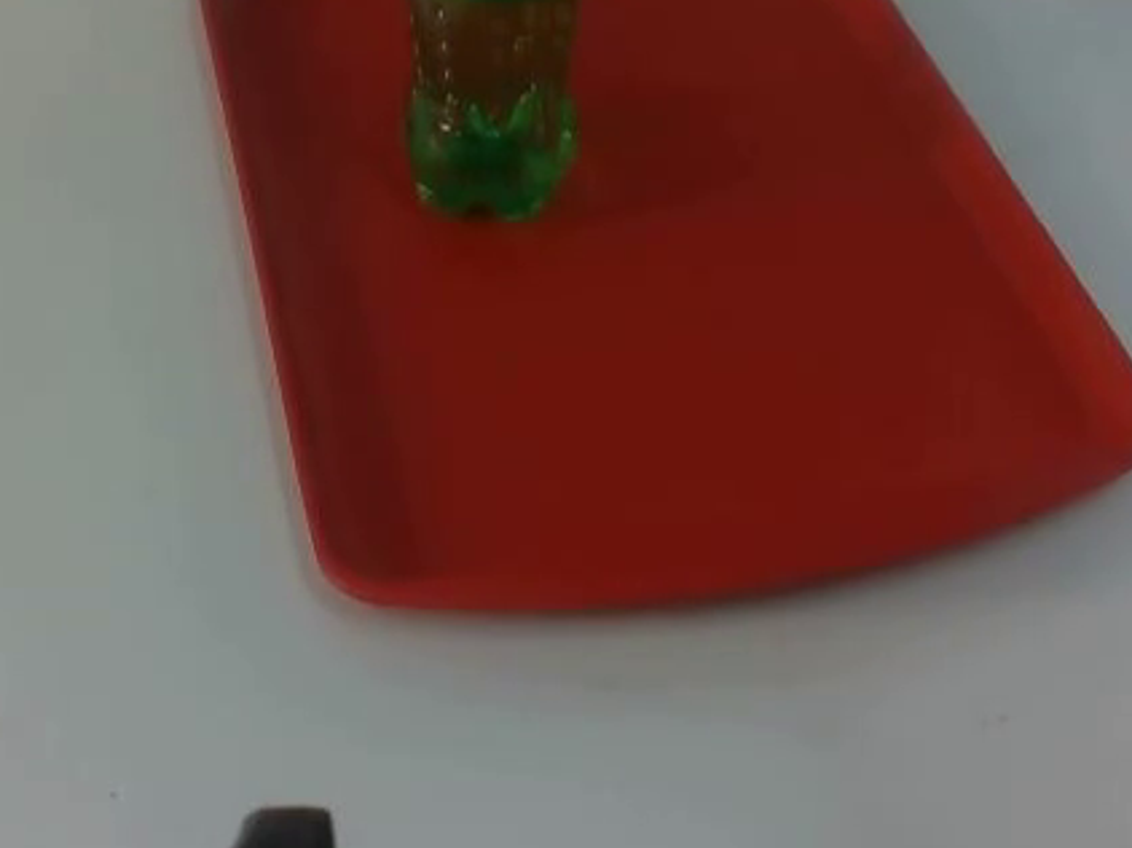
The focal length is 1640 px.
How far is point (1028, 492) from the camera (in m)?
0.480
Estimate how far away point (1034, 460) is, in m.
0.497
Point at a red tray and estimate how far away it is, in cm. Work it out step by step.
Location: (787, 350)
Endpoints: (263, 289), (983, 141)
Size in the image = √((983 - 263)² + (289 - 141)²) = 735 px
Actual size ≈ 25.6 cm
Depth = focal length × actual size / size in the image = 1640 × 25.6 / 735 = 57.1 cm
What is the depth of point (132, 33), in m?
0.657
